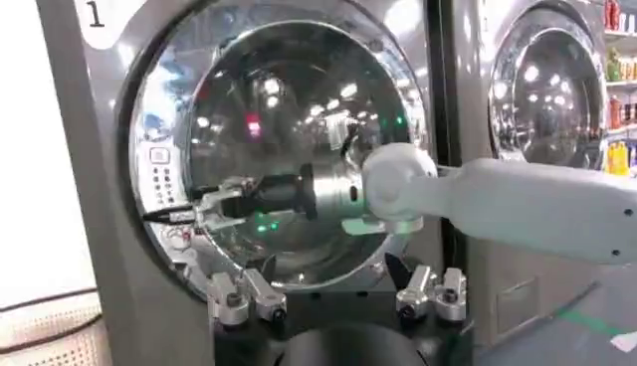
Q1. Given the spot at 45,264 and the door at 289,109, return the one closer to the camera.
A1. The door at 289,109.

Q2. what depth is the spot at 271,201 at
A2. 37.9 centimetres.

Q3. From where this photo was taken, how far away is the spot at 450,258?
A3. 83.1 centimetres.

Q4. What's the depth to the spot at 69,246?
A4. 113.2 centimetres.

